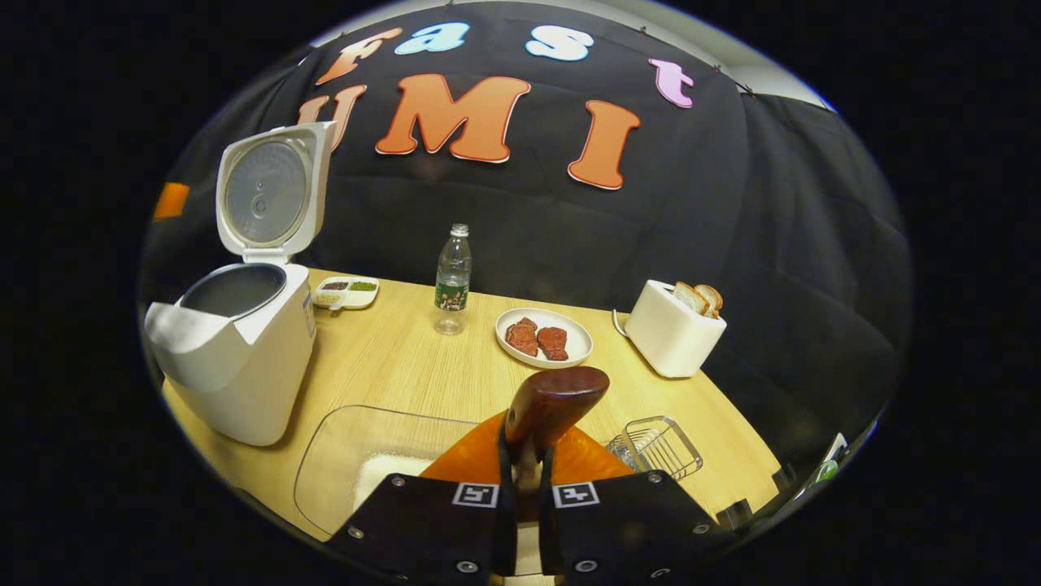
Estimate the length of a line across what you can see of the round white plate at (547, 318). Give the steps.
Actual span ~ 19.6 cm
Edges: (495, 325), (590, 352)
Apparent span = sqrt((590 - 495)**2 + (352 - 325)**2) = 99 px
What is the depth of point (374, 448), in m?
0.199
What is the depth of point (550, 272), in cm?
70.7
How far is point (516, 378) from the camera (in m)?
0.398
